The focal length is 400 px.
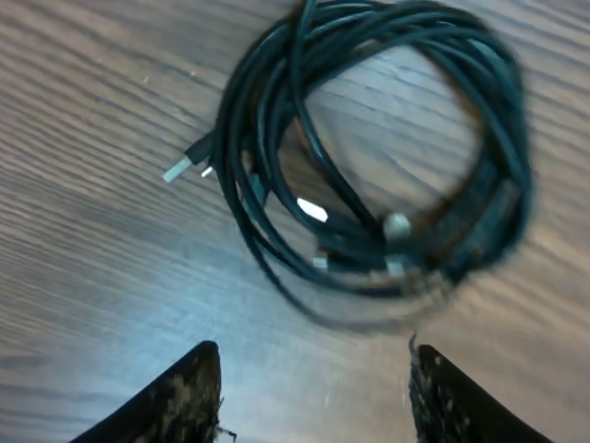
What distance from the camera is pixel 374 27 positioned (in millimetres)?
156

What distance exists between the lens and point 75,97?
6.79 inches

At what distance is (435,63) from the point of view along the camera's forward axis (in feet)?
0.550

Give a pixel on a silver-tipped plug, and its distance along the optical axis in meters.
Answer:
(180, 170), 0.182 meters

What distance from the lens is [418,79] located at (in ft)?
0.557

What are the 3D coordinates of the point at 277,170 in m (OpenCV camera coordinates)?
(-0.007, -0.022, 0.171)

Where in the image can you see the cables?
[484, 222]

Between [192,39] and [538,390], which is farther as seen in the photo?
[538,390]

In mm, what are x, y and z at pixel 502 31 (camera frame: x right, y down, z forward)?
(88, -81, 164)

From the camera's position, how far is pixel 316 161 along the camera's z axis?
178 mm

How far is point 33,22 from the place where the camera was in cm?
16.4

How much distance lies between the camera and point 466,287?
200 mm

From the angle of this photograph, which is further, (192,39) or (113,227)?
(113,227)

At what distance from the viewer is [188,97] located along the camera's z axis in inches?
6.79

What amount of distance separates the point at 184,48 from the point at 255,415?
0.623ft

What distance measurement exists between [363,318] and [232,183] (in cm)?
9.6

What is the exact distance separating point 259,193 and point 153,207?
0.166ft

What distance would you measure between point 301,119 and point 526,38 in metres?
0.103

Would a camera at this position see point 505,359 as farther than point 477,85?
Yes
